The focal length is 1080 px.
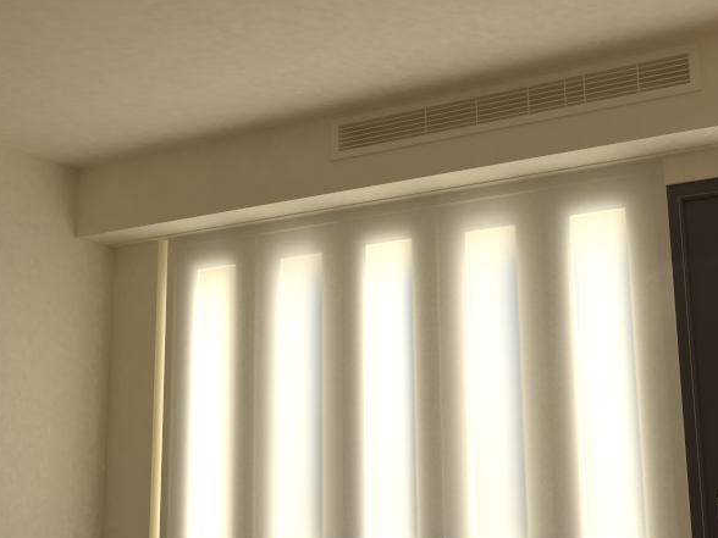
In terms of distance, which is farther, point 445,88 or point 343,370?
point 343,370

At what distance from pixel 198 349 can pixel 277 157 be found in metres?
1.19

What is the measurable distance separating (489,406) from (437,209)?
1.00 meters

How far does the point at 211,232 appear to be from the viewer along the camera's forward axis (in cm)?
606

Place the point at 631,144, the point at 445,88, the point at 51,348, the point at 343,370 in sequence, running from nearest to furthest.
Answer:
the point at 631,144
the point at 445,88
the point at 343,370
the point at 51,348

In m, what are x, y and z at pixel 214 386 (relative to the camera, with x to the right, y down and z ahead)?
(-0.77, 0.63, 5.87)

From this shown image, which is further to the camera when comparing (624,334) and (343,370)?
(343,370)

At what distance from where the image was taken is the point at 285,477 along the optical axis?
5.53 metres

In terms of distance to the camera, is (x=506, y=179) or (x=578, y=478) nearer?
(x=578, y=478)

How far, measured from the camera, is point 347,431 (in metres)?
5.38

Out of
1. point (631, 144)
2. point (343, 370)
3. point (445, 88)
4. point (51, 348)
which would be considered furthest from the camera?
point (51, 348)

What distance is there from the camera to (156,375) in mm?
6158

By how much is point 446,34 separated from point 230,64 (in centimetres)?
97

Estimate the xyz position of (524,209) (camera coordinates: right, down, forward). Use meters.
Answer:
(0.78, -0.28, 5.04)

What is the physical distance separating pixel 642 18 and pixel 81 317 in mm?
3559

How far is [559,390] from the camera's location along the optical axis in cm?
481

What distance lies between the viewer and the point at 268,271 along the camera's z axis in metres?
5.80

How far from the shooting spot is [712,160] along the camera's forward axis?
15.1ft

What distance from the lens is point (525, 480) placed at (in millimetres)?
4832

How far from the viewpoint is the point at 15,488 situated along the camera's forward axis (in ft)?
18.7

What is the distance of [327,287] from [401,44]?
153cm

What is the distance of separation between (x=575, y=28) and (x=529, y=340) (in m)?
1.44

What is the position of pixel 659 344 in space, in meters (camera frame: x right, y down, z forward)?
(1.29, 0.33, 4.60)
